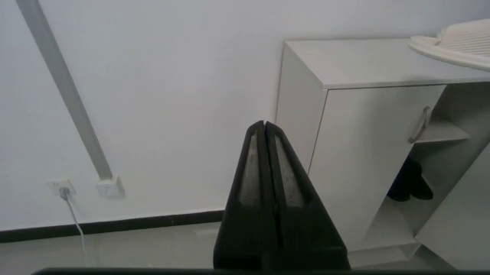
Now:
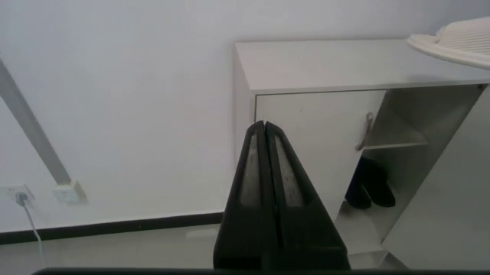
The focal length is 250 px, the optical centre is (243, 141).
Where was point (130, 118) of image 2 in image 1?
[177, 113]
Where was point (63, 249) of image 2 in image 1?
[101, 243]
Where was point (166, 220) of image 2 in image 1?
[200, 215]
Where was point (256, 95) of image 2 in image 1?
[328, 90]
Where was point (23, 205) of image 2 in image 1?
[66, 199]
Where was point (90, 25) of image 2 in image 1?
[151, 23]
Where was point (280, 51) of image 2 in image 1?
[333, 48]
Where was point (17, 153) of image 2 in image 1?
[66, 149]
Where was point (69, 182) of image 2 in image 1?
[111, 177]
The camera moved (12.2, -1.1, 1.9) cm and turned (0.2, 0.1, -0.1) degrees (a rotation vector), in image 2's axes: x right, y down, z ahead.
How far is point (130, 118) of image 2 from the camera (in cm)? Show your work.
Match in image 1: (177, 113)
Lens distortion: small
With the camera's turn undone = (177, 113) rotated by (-0.2, -0.1, 0.1) degrees = (177, 114)
Parallax in x = 177 - 130 = 47 px
Pixels from centre = 177 - 243 = -66 px
Depth = (focal length * move right - pixels from centre * move ahead) / parallax = (250 * 12.2 - (-66) * 1.9) / 47 = (3050 - (-125.4)) / 47 = 3175.4 / 47 = 67.6 cm
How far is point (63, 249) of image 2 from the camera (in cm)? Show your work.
Match in image 1: (101, 243)
Lens distortion: small
With the camera's turn undone = (101, 243) rotated by (-0.2, -0.1, 0.1) degrees = (100, 244)
Parallax in x = 100 - 63 = 37 px
Pixels from centre = 100 - 243 = -143 px
Depth = (focal length * move right - pixels from centre * move ahead) / parallax = (250 * 12.2 - (-143) * 1.9) / 37 = (3050 - (-271.7)) / 37 = 3321.7 / 37 = 89.8 cm
